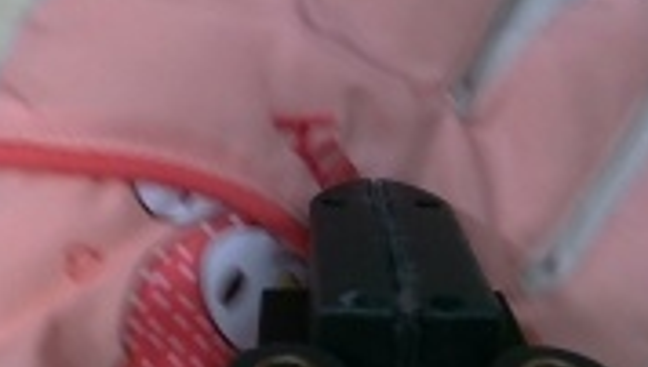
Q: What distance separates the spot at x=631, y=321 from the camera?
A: 10.3 centimeters.
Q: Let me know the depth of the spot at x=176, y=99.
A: 10.9 centimeters.
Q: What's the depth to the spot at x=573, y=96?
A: 11.8 centimeters.
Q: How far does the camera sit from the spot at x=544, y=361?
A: 7.3 centimeters.
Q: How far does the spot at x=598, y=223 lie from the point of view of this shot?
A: 10.9 centimeters.
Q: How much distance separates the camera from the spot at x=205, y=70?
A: 11.2 centimeters.
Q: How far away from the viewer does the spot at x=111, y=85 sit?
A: 10.9 centimeters.
